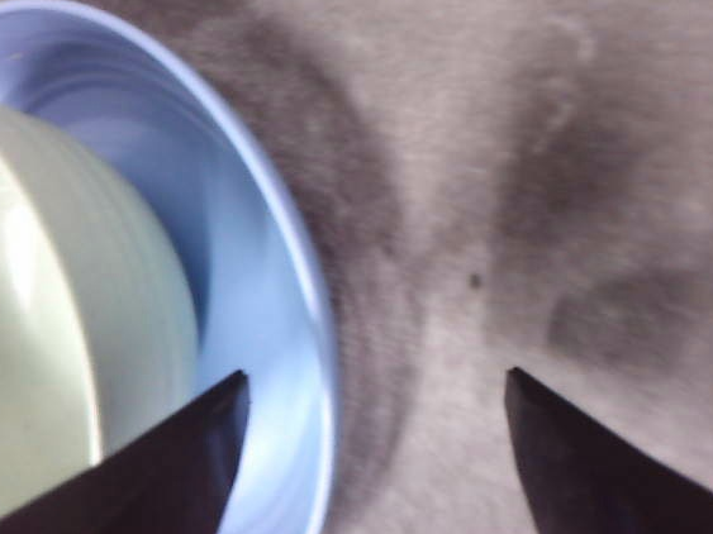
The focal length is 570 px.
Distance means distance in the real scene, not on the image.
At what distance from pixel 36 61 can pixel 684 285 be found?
0.193 meters

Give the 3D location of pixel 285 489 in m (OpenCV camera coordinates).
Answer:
(-0.021, 0.066, 0.173)

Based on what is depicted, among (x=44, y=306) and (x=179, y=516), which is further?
(x=44, y=306)

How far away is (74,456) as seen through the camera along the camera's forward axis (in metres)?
0.184

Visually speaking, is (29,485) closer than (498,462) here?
No

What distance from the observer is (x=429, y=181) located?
139mm

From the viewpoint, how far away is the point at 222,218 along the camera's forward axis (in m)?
0.172

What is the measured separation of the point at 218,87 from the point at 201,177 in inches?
1.05

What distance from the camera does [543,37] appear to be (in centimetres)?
12.1

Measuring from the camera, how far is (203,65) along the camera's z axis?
6.54 inches

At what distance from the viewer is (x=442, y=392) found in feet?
0.485

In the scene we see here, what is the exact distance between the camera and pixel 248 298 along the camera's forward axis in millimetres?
171

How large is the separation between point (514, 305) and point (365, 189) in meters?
0.048

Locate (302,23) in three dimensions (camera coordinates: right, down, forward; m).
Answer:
(-0.014, -0.064, 0.148)

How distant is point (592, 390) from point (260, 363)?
9.3cm

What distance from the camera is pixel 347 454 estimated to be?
0.546 ft

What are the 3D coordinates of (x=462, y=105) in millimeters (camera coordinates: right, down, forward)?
(25, -38, 132)

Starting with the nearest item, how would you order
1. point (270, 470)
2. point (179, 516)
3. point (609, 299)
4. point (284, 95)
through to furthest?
point (179, 516)
point (609, 299)
point (284, 95)
point (270, 470)

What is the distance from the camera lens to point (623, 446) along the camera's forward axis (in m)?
0.088

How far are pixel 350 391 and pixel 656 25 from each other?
0.378 feet

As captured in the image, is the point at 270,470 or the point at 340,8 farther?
the point at 270,470

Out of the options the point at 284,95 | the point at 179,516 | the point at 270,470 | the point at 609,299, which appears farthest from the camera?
the point at 270,470

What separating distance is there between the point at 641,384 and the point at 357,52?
4.03 inches
